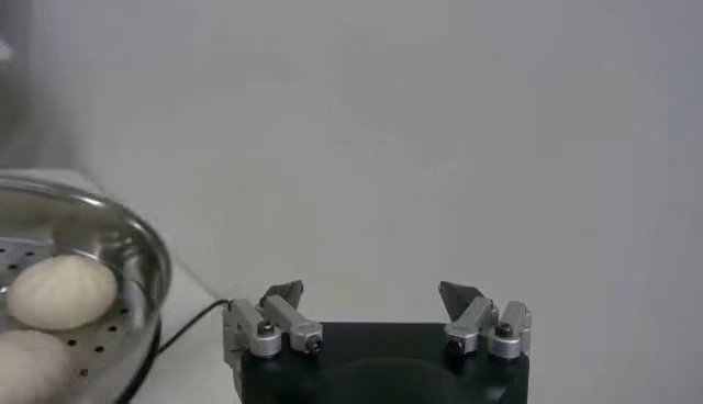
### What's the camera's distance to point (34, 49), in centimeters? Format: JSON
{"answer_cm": 89.6}

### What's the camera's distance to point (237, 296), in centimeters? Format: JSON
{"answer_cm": 60.8}

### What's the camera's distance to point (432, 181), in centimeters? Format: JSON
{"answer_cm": 41.3}

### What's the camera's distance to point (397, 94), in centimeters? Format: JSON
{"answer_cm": 42.2}

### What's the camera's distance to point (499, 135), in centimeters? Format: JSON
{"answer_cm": 36.9}

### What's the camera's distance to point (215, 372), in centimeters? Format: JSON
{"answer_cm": 50.0}

